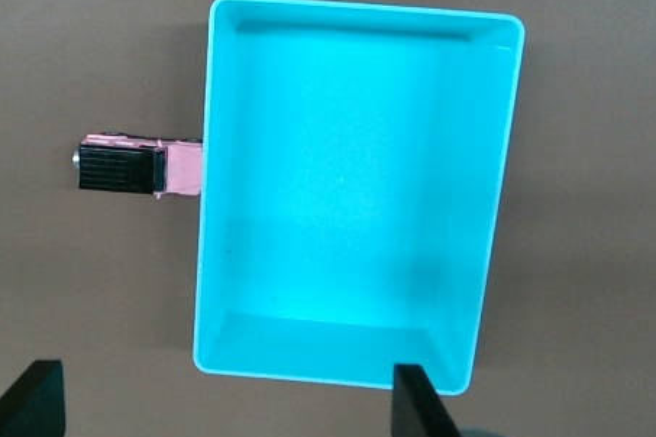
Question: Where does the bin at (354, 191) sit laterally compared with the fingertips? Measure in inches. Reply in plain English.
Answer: I need to move sideways to line up with the bin at (354, 191), and the move is 3.8in to the right.

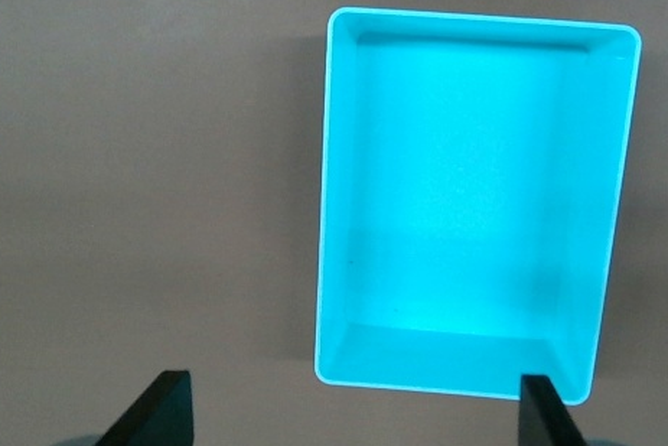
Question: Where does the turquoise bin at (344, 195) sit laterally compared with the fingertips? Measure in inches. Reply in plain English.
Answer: I need to move sideways to line up with the turquoise bin at (344, 195), and the move is 1.4in to the left.

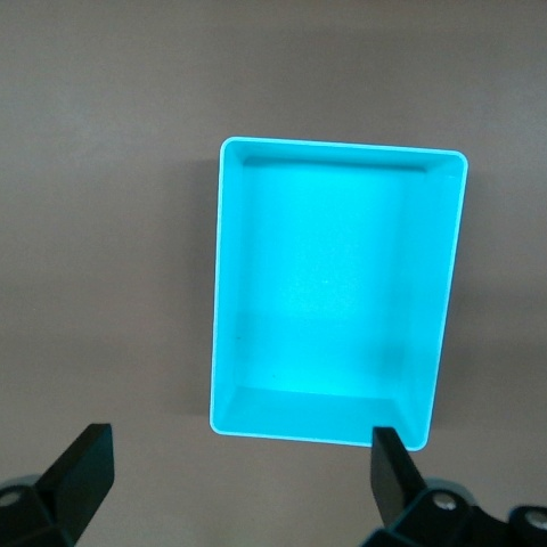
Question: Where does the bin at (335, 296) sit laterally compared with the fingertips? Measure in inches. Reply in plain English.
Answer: I need to move sideways to line up with the bin at (335, 296), and the move is 3.6in to the right.

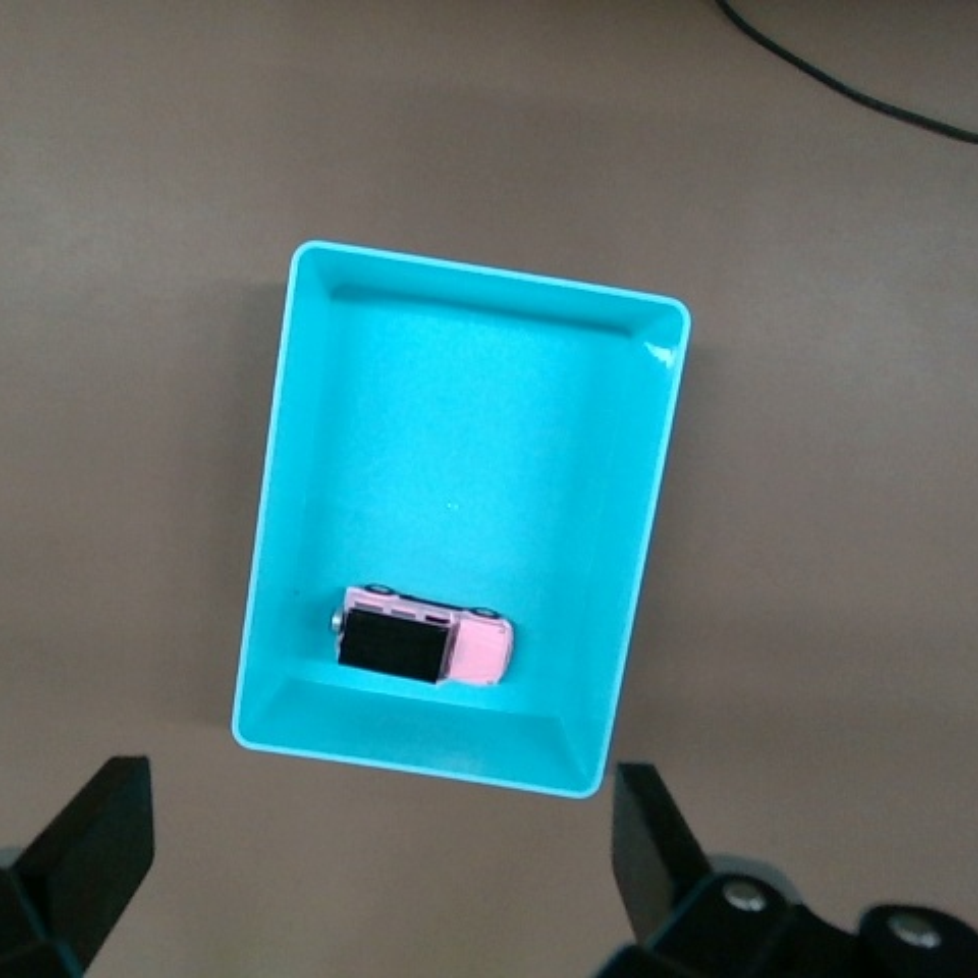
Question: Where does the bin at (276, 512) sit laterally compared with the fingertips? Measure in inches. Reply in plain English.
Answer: I need to move sideways to line up with the bin at (276, 512), and the move is 3.7in to the left.

